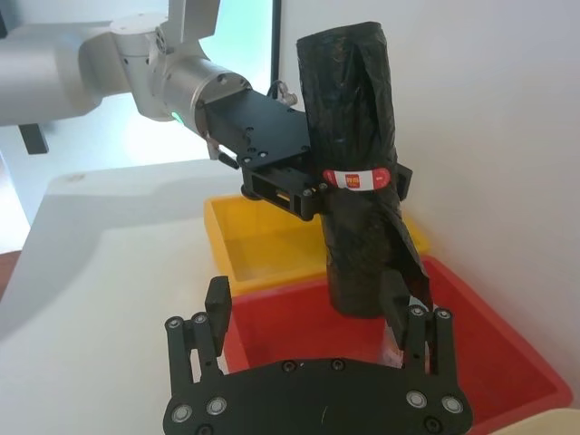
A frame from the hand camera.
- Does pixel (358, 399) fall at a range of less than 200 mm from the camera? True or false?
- true
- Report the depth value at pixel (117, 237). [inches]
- 19.5 in
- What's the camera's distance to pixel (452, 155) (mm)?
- 379 mm
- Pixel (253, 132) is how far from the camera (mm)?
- 216 mm
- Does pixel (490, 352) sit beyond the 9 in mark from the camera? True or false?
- true
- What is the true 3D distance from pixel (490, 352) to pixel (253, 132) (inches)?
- 11.1 in
